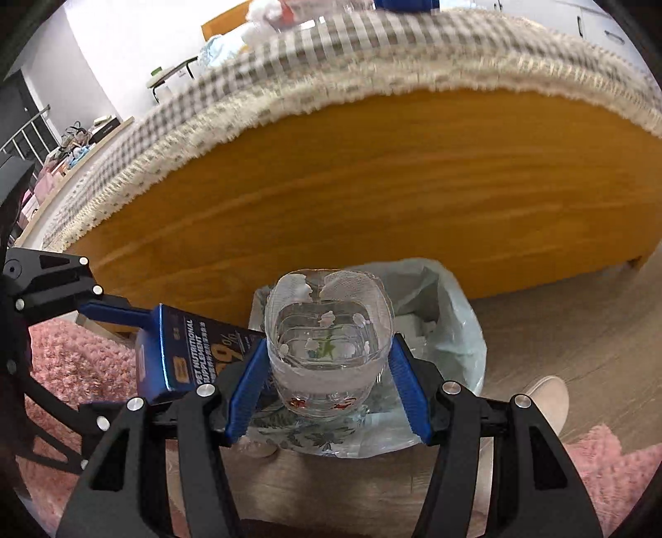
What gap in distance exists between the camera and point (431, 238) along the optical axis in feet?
0.859

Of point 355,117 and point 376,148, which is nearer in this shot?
point 355,117

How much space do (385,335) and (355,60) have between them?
17.6 cm

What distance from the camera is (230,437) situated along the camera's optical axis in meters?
0.062

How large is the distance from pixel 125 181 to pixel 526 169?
1.350 ft

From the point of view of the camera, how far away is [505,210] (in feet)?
0.716

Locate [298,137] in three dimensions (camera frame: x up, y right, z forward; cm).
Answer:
(10.4, -2.3, 17.4)

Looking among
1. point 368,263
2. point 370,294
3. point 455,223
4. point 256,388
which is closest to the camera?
point 256,388

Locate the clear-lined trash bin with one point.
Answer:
(447, 331)

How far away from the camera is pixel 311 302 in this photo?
131mm

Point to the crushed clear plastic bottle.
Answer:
[327,331]

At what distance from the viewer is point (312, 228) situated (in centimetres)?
25.6

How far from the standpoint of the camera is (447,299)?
0.847 feet

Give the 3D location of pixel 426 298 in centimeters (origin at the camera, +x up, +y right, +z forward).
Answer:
(-3.3, 13.3, 33.0)

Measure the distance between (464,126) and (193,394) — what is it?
23.1cm

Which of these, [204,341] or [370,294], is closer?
[370,294]

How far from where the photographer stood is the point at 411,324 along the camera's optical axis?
0.375 metres

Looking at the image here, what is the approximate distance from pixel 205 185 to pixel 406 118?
183 millimetres

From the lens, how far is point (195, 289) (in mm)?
369
